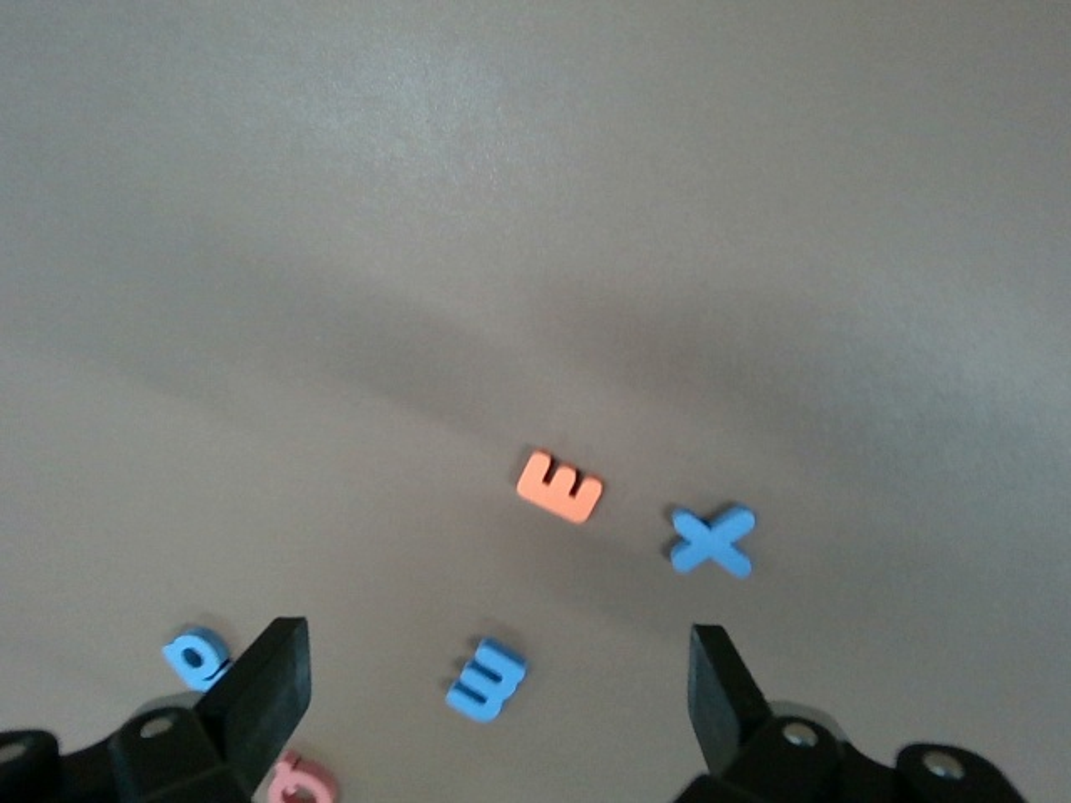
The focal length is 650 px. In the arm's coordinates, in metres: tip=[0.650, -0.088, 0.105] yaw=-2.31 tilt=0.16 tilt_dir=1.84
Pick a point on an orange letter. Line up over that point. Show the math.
Orange letter: pixel (541, 485)
Where the gripper would land: (537, 502)
Gap right in the image: about 0.002 m
Gap up in the image: about 0.007 m
Image right, in the arm's axes = (cos(yaw), sin(yaw)) = (cos(-2.31), sin(-2.31)) = (-0.674, -0.739)
Image up, in the arm's axes = (-sin(yaw), cos(yaw)) = (0.739, -0.674)
Move = gap right * image right + gap up * image up = 0.002 * (-0.674, -0.739) + 0.007 * (0.739, -0.674) = (0.004, -0.006) m
New position = tip + move = (0.650, -0.088) + (0.004, -0.006) = (0.654, -0.094) m
Length of the move = sqrt(0.004^2 + (-0.006)^2) = 0.007 m
Lined up already (within 0.02 m)? 0.007 < 0.02, so yes
